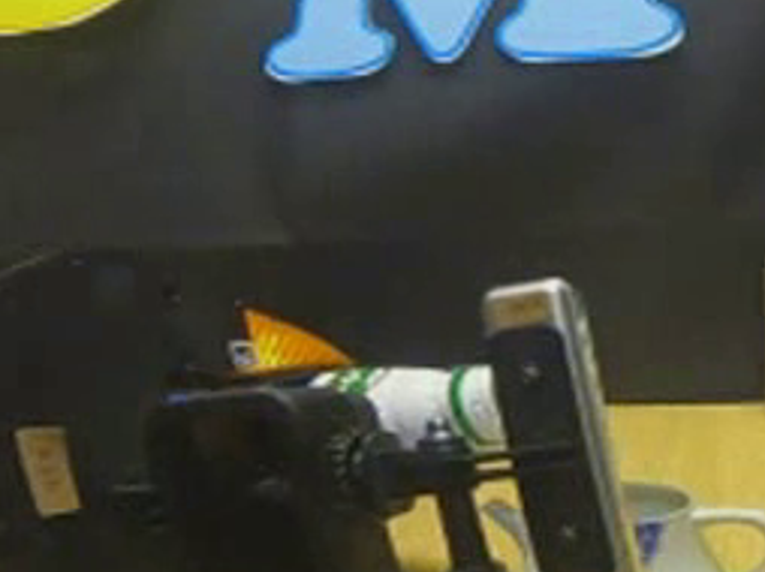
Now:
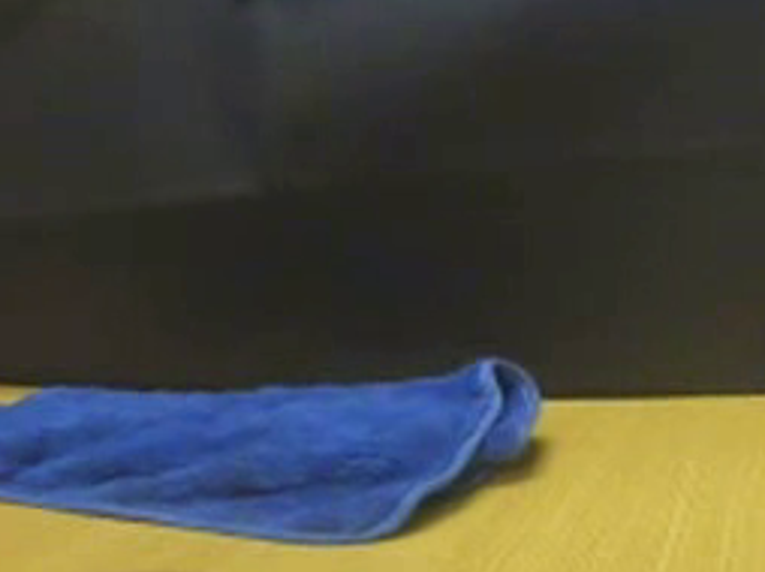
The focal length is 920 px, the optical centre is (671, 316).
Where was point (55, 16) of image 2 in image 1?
[122, 90]
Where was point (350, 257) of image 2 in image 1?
[356, 295]
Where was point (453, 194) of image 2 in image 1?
[435, 252]
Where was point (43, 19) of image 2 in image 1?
[111, 91]
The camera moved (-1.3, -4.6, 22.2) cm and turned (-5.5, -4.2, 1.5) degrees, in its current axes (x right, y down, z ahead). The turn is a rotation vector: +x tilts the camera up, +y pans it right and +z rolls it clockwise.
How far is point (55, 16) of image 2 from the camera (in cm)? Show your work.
In image 1: (122, 90)
Lens distortion: too large to triangulate
Depth by eye ≈ 56.2 cm
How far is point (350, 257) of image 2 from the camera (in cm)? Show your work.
In image 1: (356, 295)
Lens distortion: too large to triangulate
Depth by eye ≈ 58.6 cm
